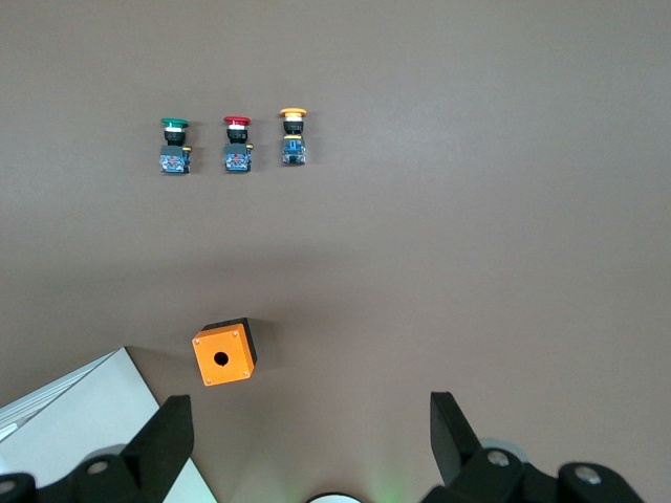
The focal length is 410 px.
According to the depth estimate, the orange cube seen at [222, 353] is 0.62 metres from the camera.
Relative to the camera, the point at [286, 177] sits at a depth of 0.63 metres.
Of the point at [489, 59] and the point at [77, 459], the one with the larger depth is the point at [489, 59].
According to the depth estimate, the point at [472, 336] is 0.67 metres from the camera.
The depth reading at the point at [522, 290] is 0.66 metres.
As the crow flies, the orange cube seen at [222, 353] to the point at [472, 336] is 0.40 metres.
